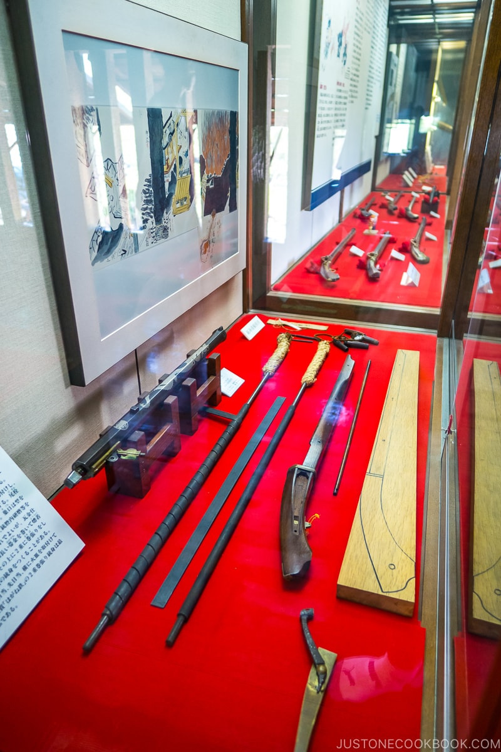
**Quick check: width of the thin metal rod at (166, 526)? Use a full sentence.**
The physical width of the thin metal rod at (166, 526) comes out to 0.02 meters.

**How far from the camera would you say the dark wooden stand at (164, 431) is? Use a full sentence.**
The depth of the dark wooden stand at (164, 431) is 1.37 meters.

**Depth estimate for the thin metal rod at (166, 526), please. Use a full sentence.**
From where the picture was taken, the thin metal rod at (166, 526) is about 1.23 meters away.

